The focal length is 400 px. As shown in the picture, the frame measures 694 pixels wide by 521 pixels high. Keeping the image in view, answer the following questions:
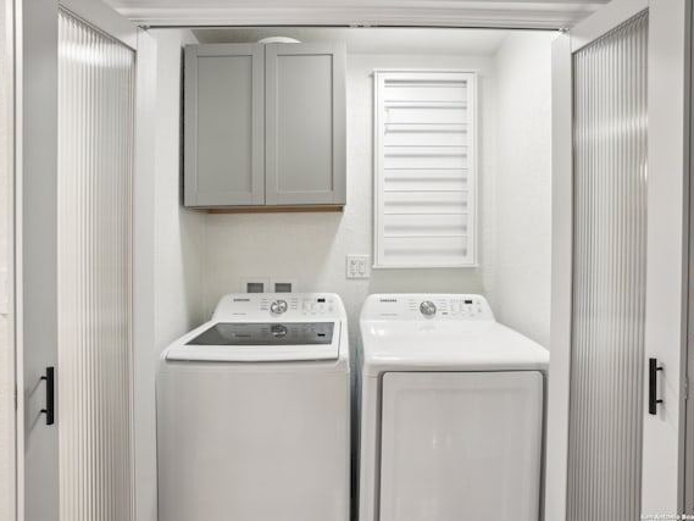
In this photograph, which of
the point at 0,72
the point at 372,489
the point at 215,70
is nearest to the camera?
the point at 0,72

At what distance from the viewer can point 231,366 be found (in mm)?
1555

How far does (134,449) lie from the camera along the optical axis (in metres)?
1.35

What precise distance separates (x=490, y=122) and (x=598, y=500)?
196 centimetres

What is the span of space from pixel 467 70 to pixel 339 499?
7.51 ft

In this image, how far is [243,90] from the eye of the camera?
6.80ft

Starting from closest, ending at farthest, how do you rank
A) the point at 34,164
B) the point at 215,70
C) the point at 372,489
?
the point at 34,164 → the point at 372,489 → the point at 215,70

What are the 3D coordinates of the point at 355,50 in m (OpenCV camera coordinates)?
(0.05, -1.23, 2.36)

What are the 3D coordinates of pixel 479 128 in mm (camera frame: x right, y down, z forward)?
(795, -787, 2395)

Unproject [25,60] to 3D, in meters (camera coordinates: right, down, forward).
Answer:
(-0.70, -0.44, 0.89)

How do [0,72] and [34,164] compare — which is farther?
[0,72]

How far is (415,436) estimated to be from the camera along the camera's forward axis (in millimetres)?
1537

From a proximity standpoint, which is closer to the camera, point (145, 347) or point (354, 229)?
point (145, 347)

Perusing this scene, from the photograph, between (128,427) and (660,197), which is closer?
(660,197)

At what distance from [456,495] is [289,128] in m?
1.81

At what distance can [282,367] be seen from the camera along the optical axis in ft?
5.11

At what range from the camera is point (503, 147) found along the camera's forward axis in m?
2.27

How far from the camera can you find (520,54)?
203cm

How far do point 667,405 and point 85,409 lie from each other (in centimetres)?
150

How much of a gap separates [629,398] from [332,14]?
140cm

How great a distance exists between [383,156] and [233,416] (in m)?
1.59

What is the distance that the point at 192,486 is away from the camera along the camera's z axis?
156 centimetres

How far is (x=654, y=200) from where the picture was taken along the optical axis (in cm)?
95
